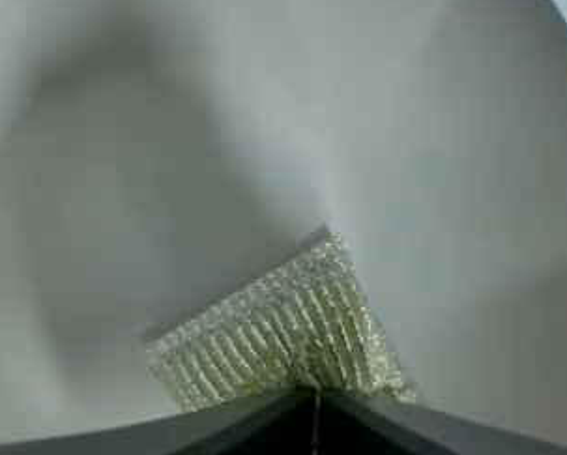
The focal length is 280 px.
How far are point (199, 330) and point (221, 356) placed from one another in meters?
0.02

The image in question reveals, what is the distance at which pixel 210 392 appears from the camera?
0.12 m

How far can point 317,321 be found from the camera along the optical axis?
0.12m

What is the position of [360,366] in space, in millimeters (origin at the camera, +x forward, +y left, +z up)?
(111, -32, -60)

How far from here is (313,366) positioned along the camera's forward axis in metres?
0.11

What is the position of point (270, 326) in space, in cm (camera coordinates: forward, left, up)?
(11.9, 0.6, -4.3)

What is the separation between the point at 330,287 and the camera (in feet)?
0.39

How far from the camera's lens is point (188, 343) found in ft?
0.40

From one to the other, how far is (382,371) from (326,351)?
2.7cm

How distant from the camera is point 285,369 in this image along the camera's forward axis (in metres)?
0.12

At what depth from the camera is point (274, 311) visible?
0.392 feet

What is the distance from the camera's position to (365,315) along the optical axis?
0.12m

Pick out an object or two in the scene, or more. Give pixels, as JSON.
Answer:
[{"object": "yellow-green mesh scrubber", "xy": [270, 337]}]
